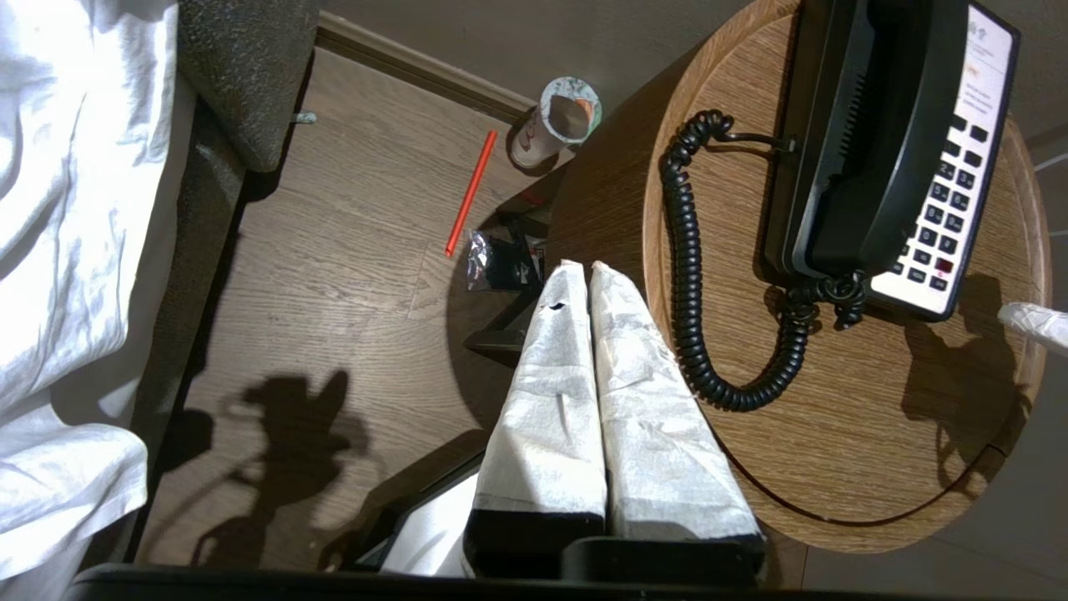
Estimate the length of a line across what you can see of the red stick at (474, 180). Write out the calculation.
Real size ~ 23.7 cm
Edge pixels: (446, 256), (494, 130)
Apparent size = sqrt((494 - 446)**2 + (256 - 130)**2) = 135 px
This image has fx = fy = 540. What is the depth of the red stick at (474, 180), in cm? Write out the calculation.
Depth = focal length * real size / apparent size = 540 * 23.7 / 135 = 94.8 cm
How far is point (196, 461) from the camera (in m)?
0.762
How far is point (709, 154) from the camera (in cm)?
34.2
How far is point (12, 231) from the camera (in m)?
0.233
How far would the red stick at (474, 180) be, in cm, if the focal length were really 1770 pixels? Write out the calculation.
Depth = focal length * real size / apparent size = 1770 * 23.7 / 135 = 310.7 cm
